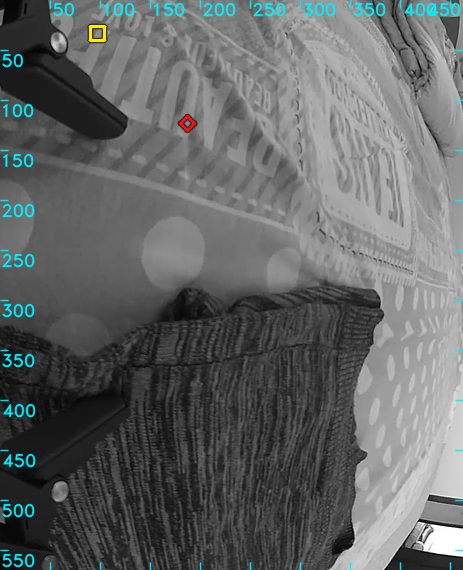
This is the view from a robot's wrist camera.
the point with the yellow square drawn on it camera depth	0.09 m
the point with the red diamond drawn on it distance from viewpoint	0.13 m
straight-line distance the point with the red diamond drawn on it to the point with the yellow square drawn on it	0.06 m
